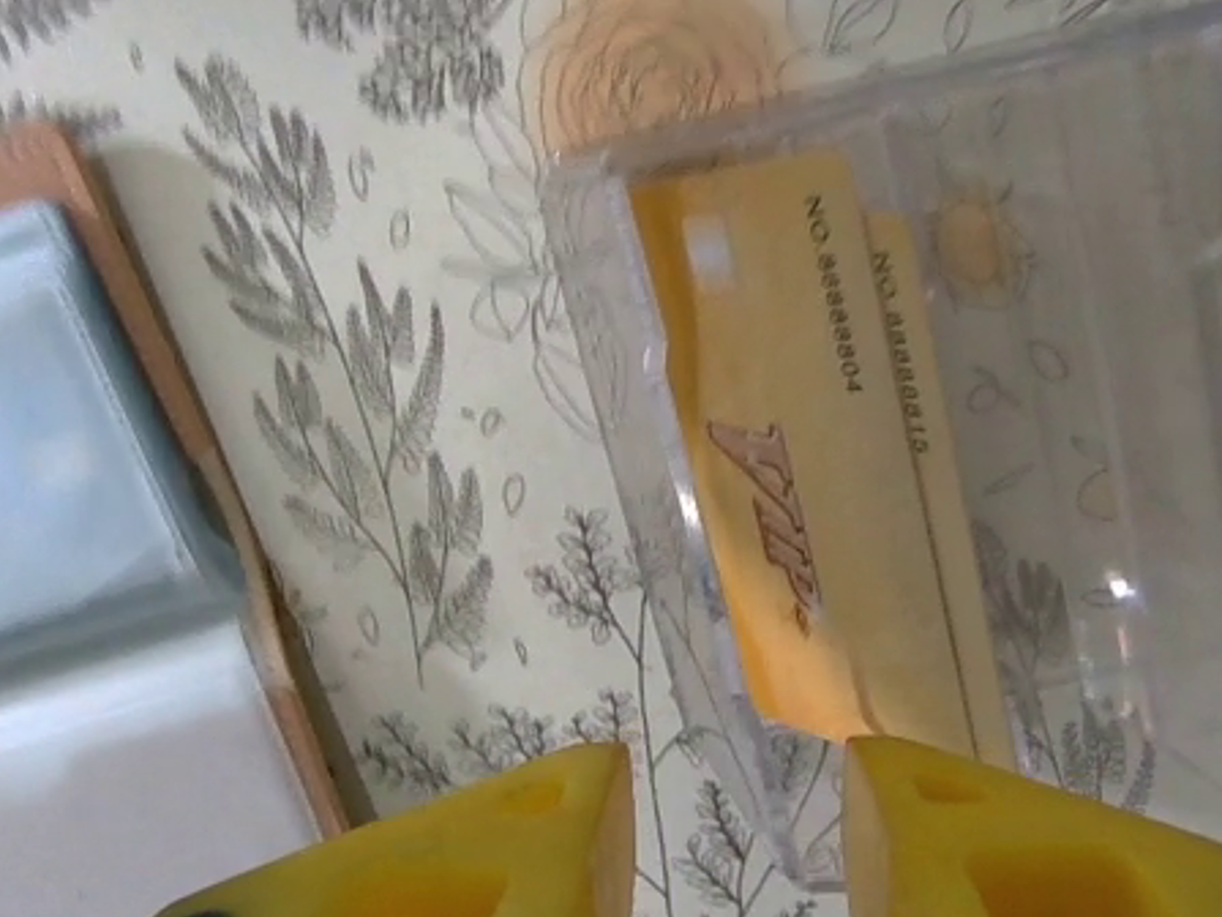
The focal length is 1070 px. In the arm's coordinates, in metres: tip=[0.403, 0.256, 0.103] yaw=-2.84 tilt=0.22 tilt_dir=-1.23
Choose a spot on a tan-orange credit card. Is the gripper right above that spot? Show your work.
Tan-orange credit card: at (759, 260)
Going straight down, the gripper lands at: (738, 534)
Error right in the image ~ 0.002 m
Error up in the image ~ 0.041 m
Image right, in the arm's axes = (cos(yaw), sin(yaw)) = (cos(-2.84), sin(-2.84)) = (-0.955, -0.297)
Image up, in the arm's axes = (-sin(yaw), cos(yaw)) = (0.297, -0.955)
Move = error right * image right + error up * image up = 0.002 * (-0.955, -0.297) + 0.041 * (0.297, -0.955) = (0.010, -0.040) m
New position = tip + move = (0.403, 0.256) + (0.010, -0.040) = (0.413, 0.216) m
Length of the move = sqrt(0.010**2 + (-0.040)**2) = 0.041 m
Lined up (within 0.02 m)? 0.041 >= 0.02, so no
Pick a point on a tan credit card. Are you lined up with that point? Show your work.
Tan credit card: at (893, 241)
Going straight down, the gripper lands at: (738, 534)
Error right in the image ~ 0.017 m
Error up in the image ~ 0.045 m
Image right, in the arm's axes = (cos(yaw), sin(yaw)) = (cos(-2.84), sin(-2.84)) = (-0.955, -0.297)
Image up, in the arm's axes = (-sin(yaw), cos(yaw)) = (0.297, -0.955)
Move = error right * image right + error up * image up = 0.017 * (-0.955, -0.297) + 0.045 * (0.297, -0.955) = (-0.003, -0.048) m
New position = tip + move = (0.403, 0.256) + (-0.003, -0.048) = (0.400, 0.208) m
Length of the move = sqrt((-0.003)**2 + (-0.048)**2) = 0.048 m
Lined up (within 0.02 m)? 0.048 >= 0.02, so no
